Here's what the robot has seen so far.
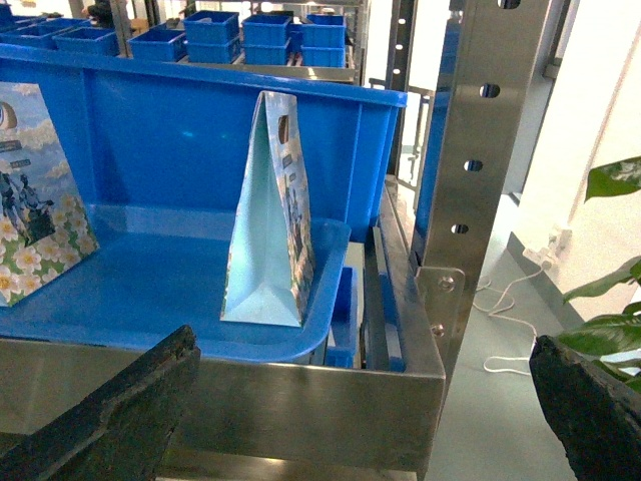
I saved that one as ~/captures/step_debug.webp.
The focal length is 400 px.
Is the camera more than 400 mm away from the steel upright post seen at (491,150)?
no
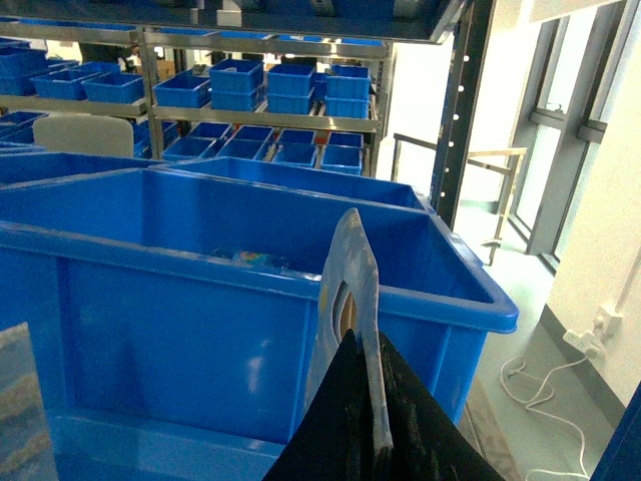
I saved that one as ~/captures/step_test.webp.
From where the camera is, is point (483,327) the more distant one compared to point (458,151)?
no
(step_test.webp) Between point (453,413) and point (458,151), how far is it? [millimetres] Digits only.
530
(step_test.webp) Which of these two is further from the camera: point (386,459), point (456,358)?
point (456,358)
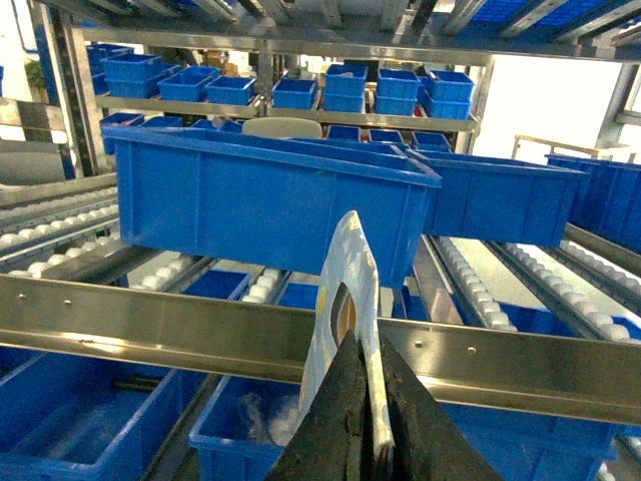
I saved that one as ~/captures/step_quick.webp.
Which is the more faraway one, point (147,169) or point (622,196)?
point (622,196)
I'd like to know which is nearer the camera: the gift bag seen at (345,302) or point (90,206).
gift bag seen at (345,302)
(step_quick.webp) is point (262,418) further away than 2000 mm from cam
no
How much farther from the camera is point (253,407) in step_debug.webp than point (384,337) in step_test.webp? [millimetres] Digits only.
141
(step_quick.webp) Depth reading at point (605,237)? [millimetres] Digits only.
907
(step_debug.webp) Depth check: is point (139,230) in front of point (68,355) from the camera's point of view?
no
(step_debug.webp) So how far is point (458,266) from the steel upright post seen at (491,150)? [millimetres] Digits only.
97
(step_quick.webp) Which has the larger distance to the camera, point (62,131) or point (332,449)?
point (62,131)
